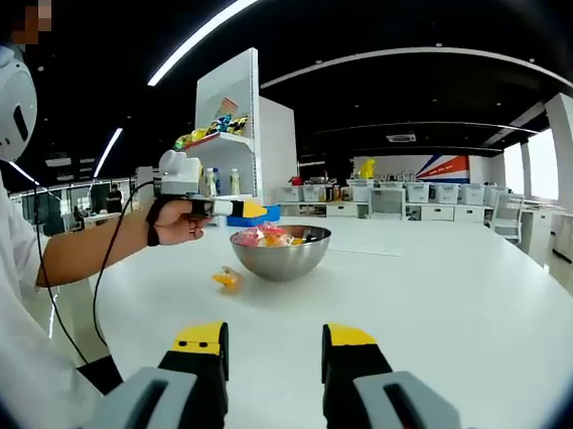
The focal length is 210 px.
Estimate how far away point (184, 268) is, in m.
0.498
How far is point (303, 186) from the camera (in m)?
2.915
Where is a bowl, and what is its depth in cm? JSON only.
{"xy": [280, 264], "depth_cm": 34.2}
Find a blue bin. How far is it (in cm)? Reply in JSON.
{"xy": [273, 216], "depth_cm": 122.5}
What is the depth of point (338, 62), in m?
2.212
